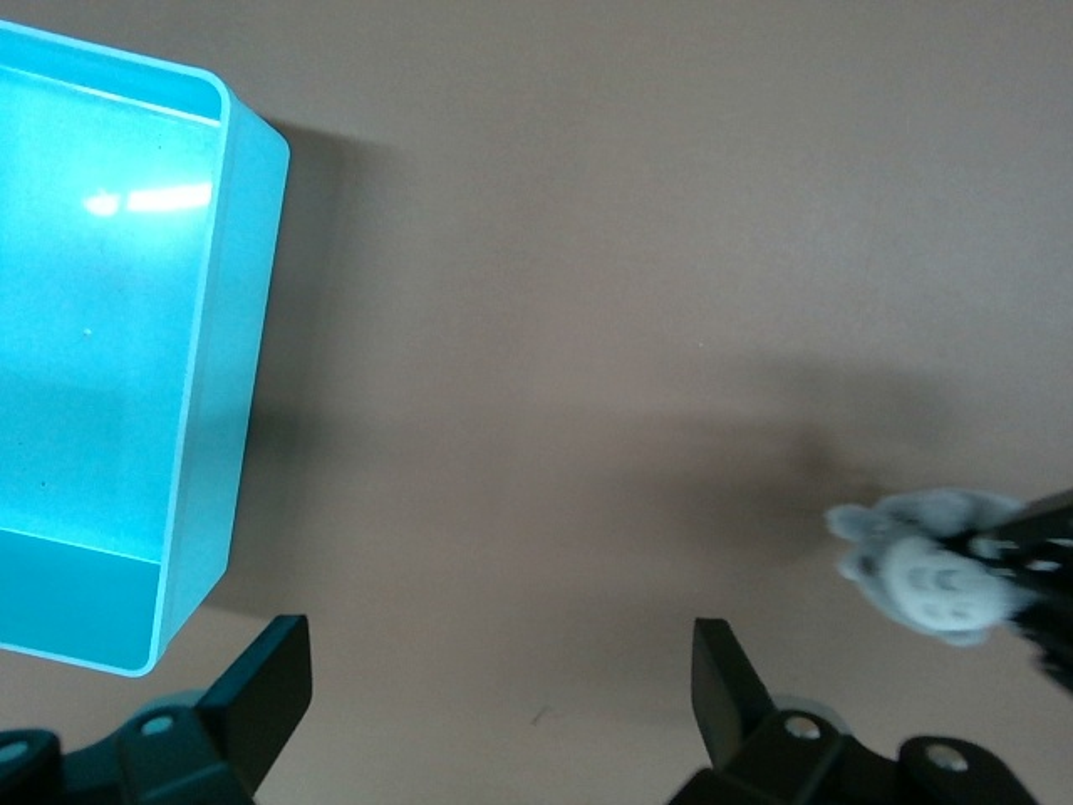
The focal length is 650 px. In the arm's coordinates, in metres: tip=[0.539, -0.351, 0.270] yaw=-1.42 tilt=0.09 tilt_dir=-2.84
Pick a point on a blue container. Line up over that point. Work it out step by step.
Blue container: at (118, 336)
Spot straight below the gripper: (520, 429)
Offset right in the picture: about -0.261 m
Offset up in the picture: about 0.067 m
Picture right, in the arm's axes = (cos(yaw), sin(yaw)) = (cos(-1.42), sin(-1.42)) = (0.150, -0.989)
Picture up, in the arm's axes = (-sin(yaw), cos(yaw)) = (0.989, 0.150)
Move = offset right * picture right + offset up * picture up = -0.261 * (0.150, -0.989) + 0.067 * (0.989, 0.150) = (0.027, 0.268) m
Goal = tip + move = (0.539, -0.351) + (0.027, 0.268) = (0.566, -0.083) m
Length of the move = sqrt(0.027^2 + 0.268^2) = 0.269 m
Lined up before the move (within 0.02 m)? 0.269 >= 0.02, so no
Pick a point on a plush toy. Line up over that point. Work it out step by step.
Plush toy: at (922, 572)
Spot straight below the gripper: (520, 429)
Offset right in the picture: about 0.195 m
Offset up in the picture: about -0.046 m
Picture right, in the arm's axes = (cos(yaw), sin(yaw)) = (cos(-1.42), sin(-1.42)) = (0.150, -0.989)
Picture up, in the arm's axes = (-sin(yaw), cos(yaw)) = (0.989, 0.150)
Move = offset right * picture right + offset up * picture up = 0.195 * (0.150, -0.989) + (-0.046) * (0.989, 0.150) = (-0.016, -0.200) m
Goal = tip + move = (0.539, -0.351) + (-0.016, -0.200) = (0.523, -0.551) m
Length of the move = sqrt((-0.016)^2 + (-0.200)^2) = 0.201 m
Lined up before the move (within 0.02 m)? 0.201 >= 0.02, so no
